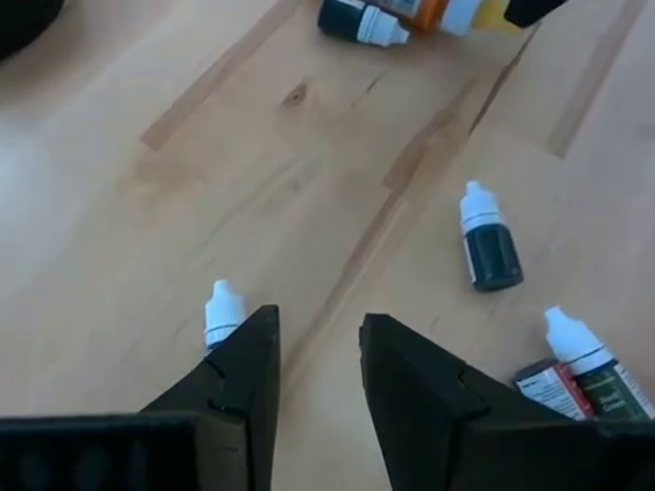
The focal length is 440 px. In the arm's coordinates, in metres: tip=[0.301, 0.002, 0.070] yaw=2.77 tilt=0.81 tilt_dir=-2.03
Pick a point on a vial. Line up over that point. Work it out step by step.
Vial: at (220, 313)
Where the gripper would land: (295, 377)
Gap right in the image ≈ -0.030 m
Gap up in the image ≈ 0.021 m
Image right, in the arm's axes = (cos(yaw), sin(yaw)) = (cos(2.77), sin(2.77)) = (-0.932, 0.363)
Image up, in the arm's axes = (-sin(yaw), cos(yaw)) = (-0.363, -0.932)
Move = gap right · image right + gap up · image up = -0.030 · (-0.932, 0.363) + 0.021 · (-0.363, -0.932) = (0.020, -0.030) m
New position = tip + move = (0.301, 0.002) + (0.020, -0.030) = (0.321, -0.028) m
Length of the move = √(0.020² + (-0.030)²) = 0.036 m
Lined up before the move (within 0.02 m)? 0.036 ≥ 0.02, so no
